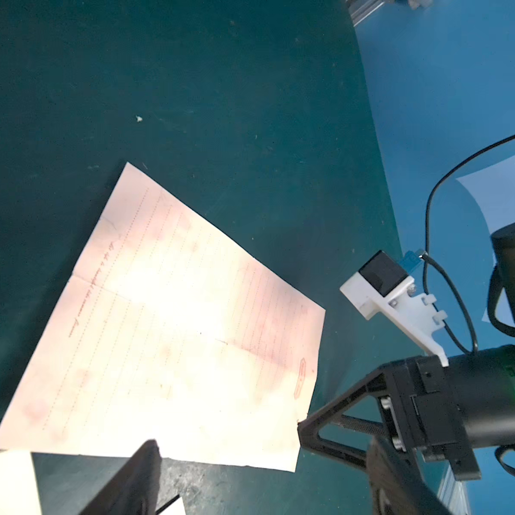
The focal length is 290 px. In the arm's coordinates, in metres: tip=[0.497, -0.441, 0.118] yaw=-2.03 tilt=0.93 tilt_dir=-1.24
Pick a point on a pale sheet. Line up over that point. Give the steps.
Pale sheet: at (176, 352)
Going straight down, the gripper lands at: (147, 391)
Gap right in the image ≈ 0.016 m
Gap up in the image ≈ 0.019 m
Image right, in the arm's axes = (cos(yaw), sin(yaw)) = (cos(-2.03), sin(-2.03)) = (-0.443, -0.896)
Image up, in the arm's axes = (-sin(yaw), cos(yaw)) = (0.896, -0.443)
Move = gap right × image right + gap up × image up = 0.016 × (-0.443, -0.896) + 0.019 × (0.896, -0.443) = (0.010, -0.023) m
New position = tip + move = (0.497, -0.441) + (0.010, -0.023) = (0.507, -0.464) m
Distance to move = √(0.010² + (-0.023)²) = 0.025 m
Lined up already (within 0.02 m)? 0.025 ≥ 0.02, so no
